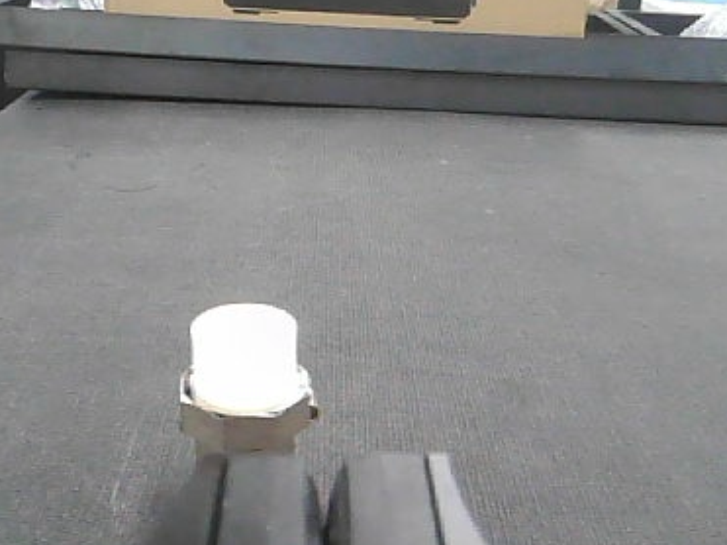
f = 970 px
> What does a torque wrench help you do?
It helps you tighten a bolt or nut to a specific torque.
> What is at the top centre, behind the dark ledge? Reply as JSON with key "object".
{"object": "cardboard box"}
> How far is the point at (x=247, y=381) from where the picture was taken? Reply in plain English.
About 28.6 centimeters from the camera.
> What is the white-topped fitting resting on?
a dark grey textured surface
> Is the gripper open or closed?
The gripper looks closed or nearly closed, with its two fingers almost touching.
